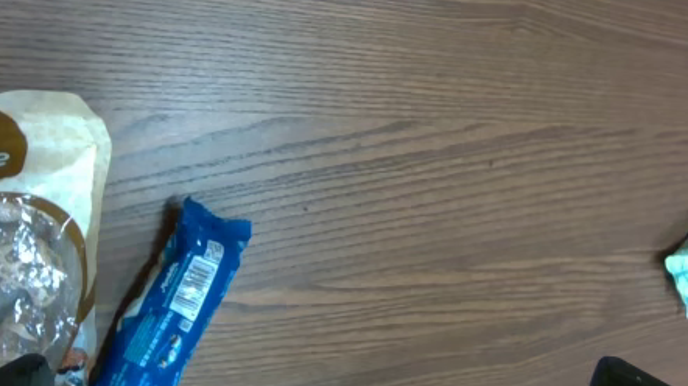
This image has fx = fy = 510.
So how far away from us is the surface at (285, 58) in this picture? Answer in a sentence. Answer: The depth of the surface at (285, 58) is 35.0 cm.
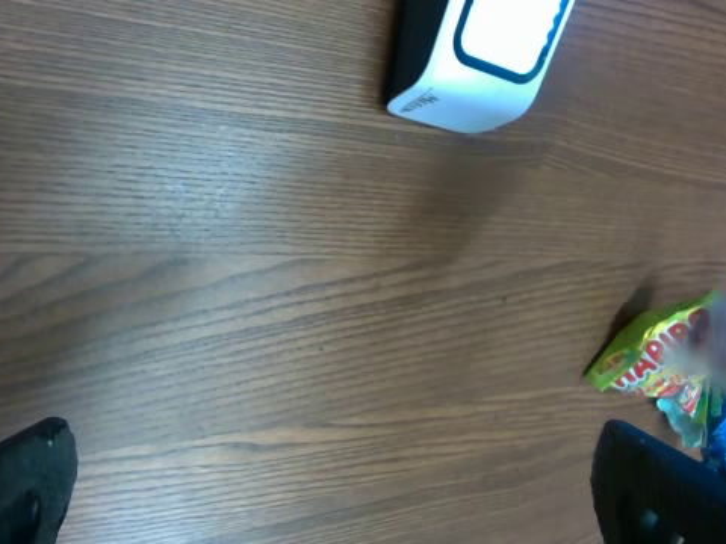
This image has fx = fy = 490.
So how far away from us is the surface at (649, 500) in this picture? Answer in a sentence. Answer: The depth of the surface at (649, 500) is 7.8 cm.
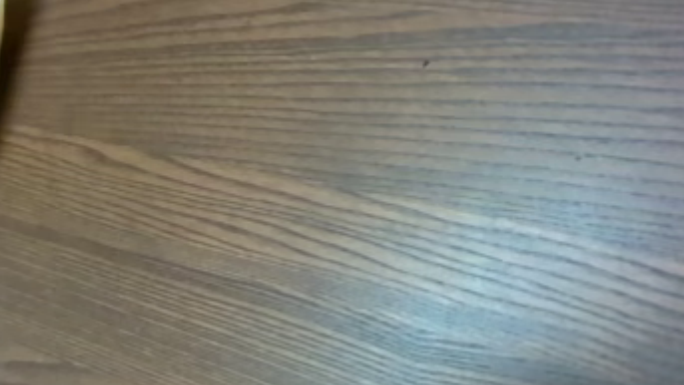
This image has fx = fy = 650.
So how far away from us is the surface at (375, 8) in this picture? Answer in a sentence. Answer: The depth of the surface at (375, 8) is 43.3 cm.
